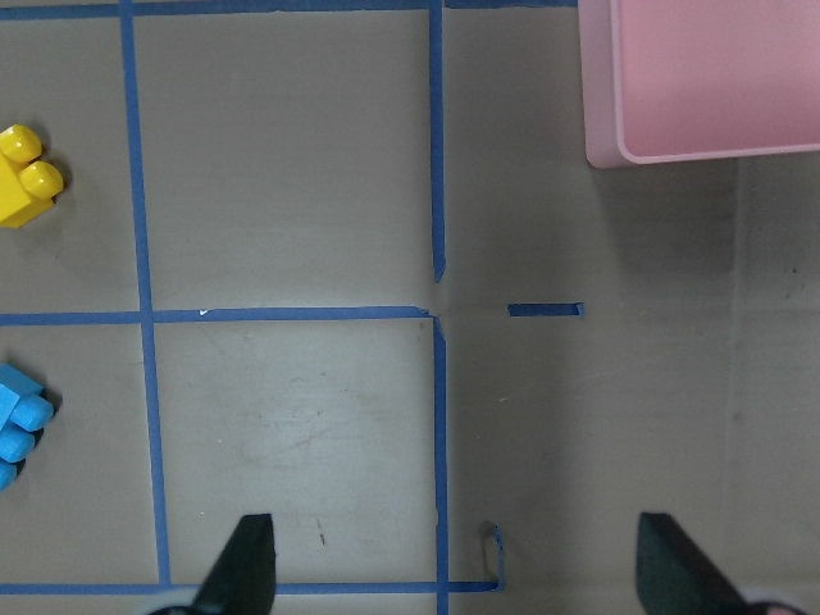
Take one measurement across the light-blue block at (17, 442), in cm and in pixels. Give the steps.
True size ≈ 2.8 cm
Edges: (17, 427), (17, 461)
Size in the image = 461 - 427 = 34 px
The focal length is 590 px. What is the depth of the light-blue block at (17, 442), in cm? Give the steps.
Depth = focal length · true size / size in the image = 590 · 2.8 / 34 = 48.6 cm
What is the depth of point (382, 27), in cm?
46.1
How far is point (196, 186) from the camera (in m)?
0.477
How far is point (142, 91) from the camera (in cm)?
46.9
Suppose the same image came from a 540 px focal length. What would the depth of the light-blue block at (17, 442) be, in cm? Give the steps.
Depth = focal length · true size / size in the image = 540 · 2.8 / 34 = 44.5 cm
